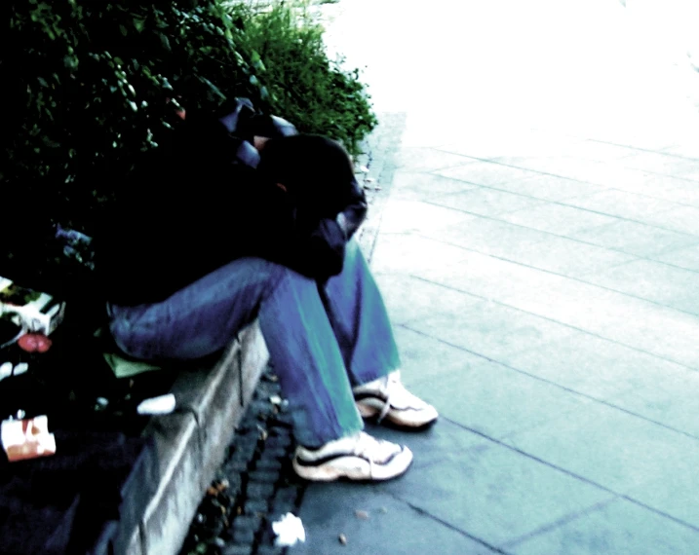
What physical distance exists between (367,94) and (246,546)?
4273 millimetres

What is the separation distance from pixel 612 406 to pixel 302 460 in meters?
1.33

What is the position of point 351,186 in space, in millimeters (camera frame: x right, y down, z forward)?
(7, -304, 2766)

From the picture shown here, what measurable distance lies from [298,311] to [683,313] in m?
2.33

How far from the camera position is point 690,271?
4.46 m

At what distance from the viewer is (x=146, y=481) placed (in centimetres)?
216

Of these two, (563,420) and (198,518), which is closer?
(198,518)

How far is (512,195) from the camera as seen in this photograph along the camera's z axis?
5234 mm

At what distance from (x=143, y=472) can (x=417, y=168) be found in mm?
3792

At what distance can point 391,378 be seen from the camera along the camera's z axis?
312 centimetres

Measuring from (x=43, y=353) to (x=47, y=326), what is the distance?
0.10 metres

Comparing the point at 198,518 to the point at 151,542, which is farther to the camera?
the point at 198,518

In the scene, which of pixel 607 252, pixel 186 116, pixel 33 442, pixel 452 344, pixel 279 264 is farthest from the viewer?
pixel 607 252

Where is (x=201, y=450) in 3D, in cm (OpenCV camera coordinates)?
(-47, 55, 265)

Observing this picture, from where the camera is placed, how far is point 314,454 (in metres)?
2.78

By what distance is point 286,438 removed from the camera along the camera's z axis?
306 centimetres

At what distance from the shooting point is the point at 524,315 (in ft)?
12.9

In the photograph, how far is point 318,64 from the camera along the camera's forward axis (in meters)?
5.82

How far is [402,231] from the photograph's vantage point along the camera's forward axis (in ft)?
15.5

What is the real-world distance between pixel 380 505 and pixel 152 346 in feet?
3.02

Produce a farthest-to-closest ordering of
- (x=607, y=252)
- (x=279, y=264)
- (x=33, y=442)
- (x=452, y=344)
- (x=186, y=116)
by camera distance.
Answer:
(x=607, y=252) → (x=452, y=344) → (x=186, y=116) → (x=279, y=264) → (x=33, y=442)

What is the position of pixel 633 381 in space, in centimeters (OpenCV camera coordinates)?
(120, 44, 351)

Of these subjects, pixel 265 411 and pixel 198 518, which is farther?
pixel 265 411
